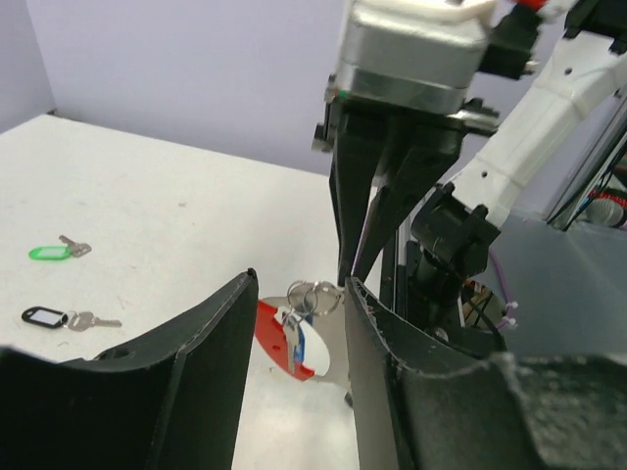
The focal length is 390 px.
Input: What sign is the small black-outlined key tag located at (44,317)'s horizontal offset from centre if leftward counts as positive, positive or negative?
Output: Positive
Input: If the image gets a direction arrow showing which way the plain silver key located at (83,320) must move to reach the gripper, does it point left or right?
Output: Right
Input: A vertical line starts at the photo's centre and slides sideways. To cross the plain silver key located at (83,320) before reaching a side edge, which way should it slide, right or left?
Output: Left
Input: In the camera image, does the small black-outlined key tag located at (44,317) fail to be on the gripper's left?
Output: No
